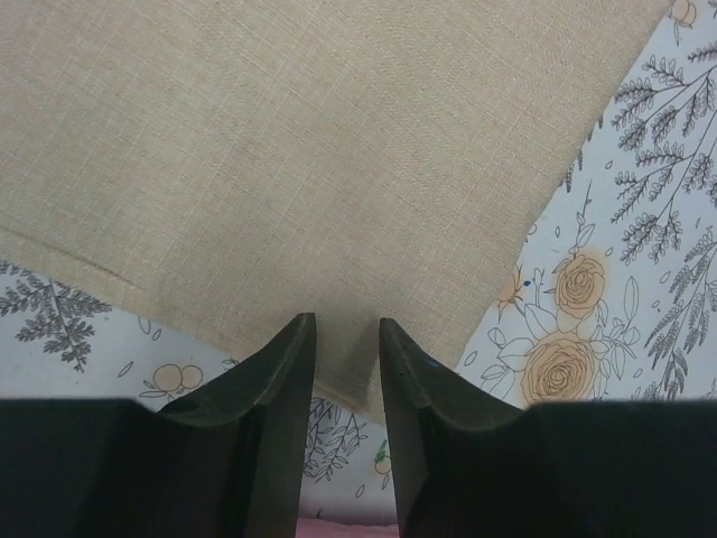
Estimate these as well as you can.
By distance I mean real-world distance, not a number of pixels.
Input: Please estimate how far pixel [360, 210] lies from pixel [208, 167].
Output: Pixel [360, 210] and pixel [208, 167] sit about 5.3 cm from each other.
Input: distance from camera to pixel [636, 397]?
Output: The depth of pixel [636, 397] is 21.3 cm.
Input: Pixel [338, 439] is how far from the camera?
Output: The z-distance from the camera to pixel [338, 439] is 17.4 cm.
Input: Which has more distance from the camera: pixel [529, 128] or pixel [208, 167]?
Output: Of pixel [208, 167] and pixel [529, 128], the more distant from the viewpoint is pixel [529, 128].
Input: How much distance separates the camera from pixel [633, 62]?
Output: In this image, the depth of pixel [633, 62] is roughly 17.8 cm.
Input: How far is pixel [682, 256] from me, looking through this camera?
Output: The z-distance from the camera to pixel [682, 256] is 20.4 cm.
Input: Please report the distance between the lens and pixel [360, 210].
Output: The camera sees pixel [360, 210] at a depth of 15.6 cm.
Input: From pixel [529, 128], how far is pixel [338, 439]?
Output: A straight line from pixel [529, 128] to pixel [338, 439] would be 14.4 cm long.
